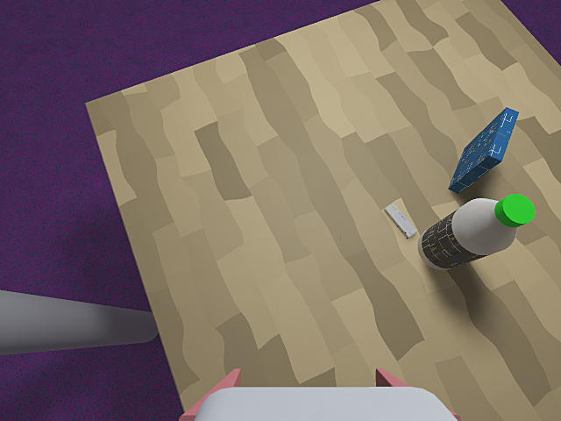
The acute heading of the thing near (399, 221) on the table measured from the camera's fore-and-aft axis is 35 deg.
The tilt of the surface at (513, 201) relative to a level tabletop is 0 deg.
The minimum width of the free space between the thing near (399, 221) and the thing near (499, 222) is 0.3 inches.
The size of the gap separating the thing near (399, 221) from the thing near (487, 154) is 3.4 inches.
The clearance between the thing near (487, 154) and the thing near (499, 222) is 2.5 inches.
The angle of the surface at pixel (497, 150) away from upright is 90 deg.
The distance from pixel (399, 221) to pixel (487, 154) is 5.4 inches.
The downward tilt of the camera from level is 71 deg.
